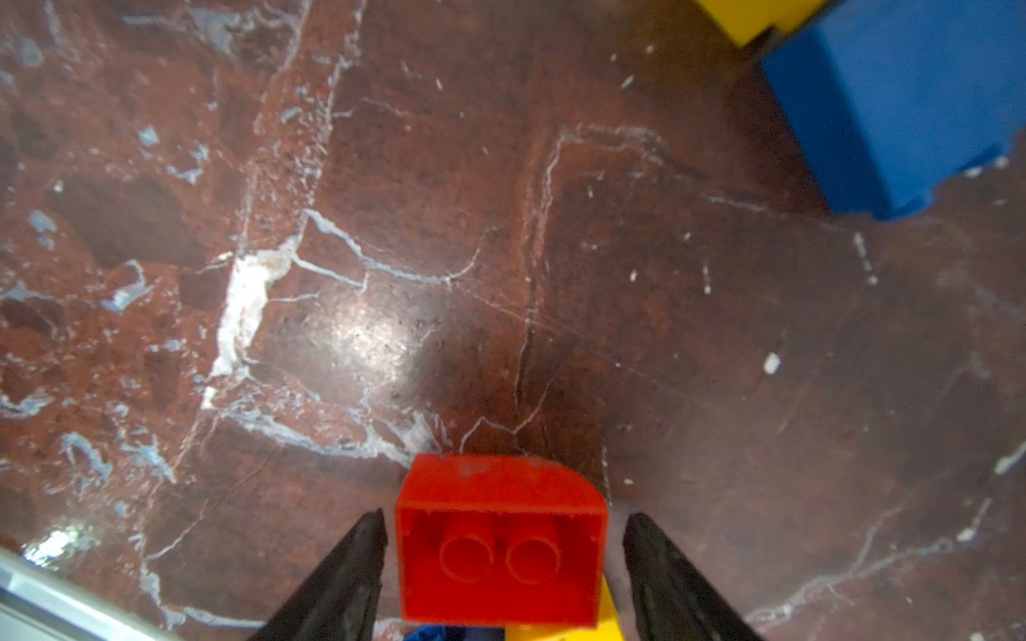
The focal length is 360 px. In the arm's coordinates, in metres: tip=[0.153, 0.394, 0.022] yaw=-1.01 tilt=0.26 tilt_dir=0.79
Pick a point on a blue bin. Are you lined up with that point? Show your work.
Blue bin: at (899, 78)
Spot straight below the gripper: (496, 528)
Offset right in the picture ≈ 0.077 m
Offset up in the picture ≈ 0.096 m
Picture right, in the arm's axes = (cos(yaw), sin(yaw)) = (cos(-1.01), sin(-1.01)) = (0.532, -0.847)
Picture up, in the arm's axes = (-sin(yaw), cos(yaw)) = (0.847, 0.532)
Move = offset right × picture right + offset up × picture up = 0.077 × (0.532, -0.847) + 0.096 × (0.847, 0.532) = (0.122, -0.014) m
Goal = tip + move = (0.153, 0.394) + (0.122, -0.014) = (0.275, 0.380) m
Length of the move = √(0.122² + (-0.014)²) = 0.123 m
Lined up (within 0.02 m)? 0.123 ≥ 0.02, so no
